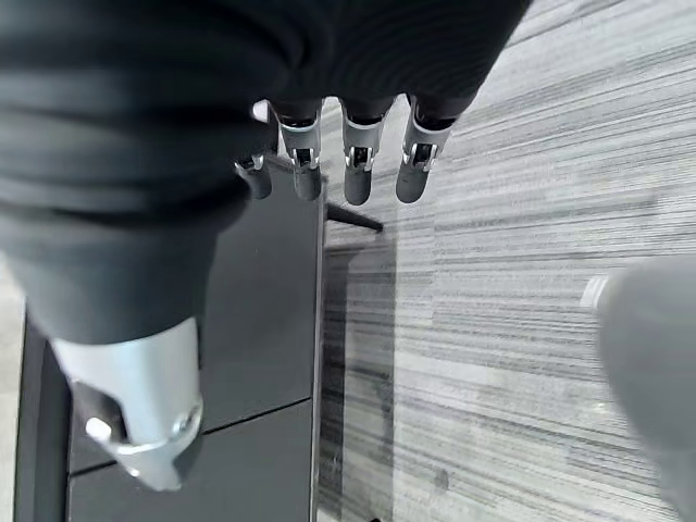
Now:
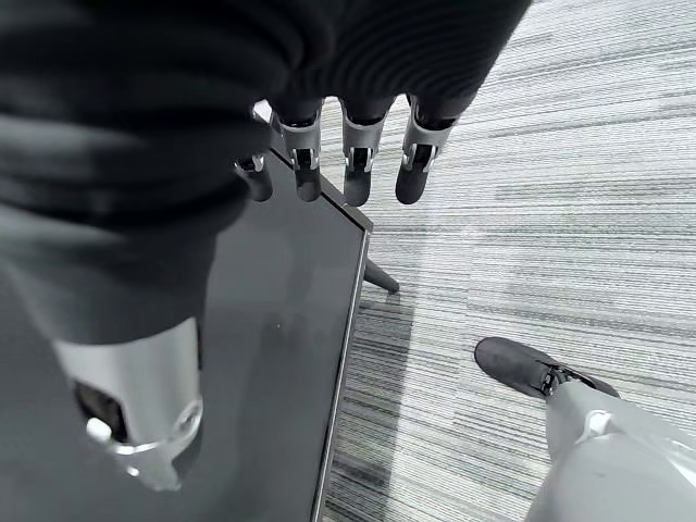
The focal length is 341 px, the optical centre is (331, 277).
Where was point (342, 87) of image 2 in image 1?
on the gripper
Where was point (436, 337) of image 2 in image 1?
[414, 259]
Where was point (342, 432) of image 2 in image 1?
[357, 345]
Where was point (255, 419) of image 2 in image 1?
[253, 316]
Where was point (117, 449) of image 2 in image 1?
on the gripper
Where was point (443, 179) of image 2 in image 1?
hidden
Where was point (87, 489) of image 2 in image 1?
hidden
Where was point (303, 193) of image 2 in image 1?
on the gripper
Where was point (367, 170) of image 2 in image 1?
on the gripper
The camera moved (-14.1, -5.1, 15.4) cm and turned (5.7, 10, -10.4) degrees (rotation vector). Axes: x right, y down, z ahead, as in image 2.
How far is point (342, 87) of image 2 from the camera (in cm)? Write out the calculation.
Same point in image 1: it moves with the camera, so can't triangulate
Estimated depth ≈ 8.0 cm
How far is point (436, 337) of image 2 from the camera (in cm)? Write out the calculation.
Same point in image 1: (414, 259)
Lens distortion: small
With the camera's turn undone = (414, 259) rotated by (-5.7, -10, 10.4) degrees = (352, 302)
Disparity in x = 352 − 436 = -84 px
Pixels from centre = 352 − 331 = 21 px
Depth = (focal length × move right − pixels from centre × move ahead) / disparity = (341 × (-14.1) − 21 × 15.4) / (-84) = (-4808.1 − 323.4) / (-84) = -5131.5 / (-84) = 61.1 cm
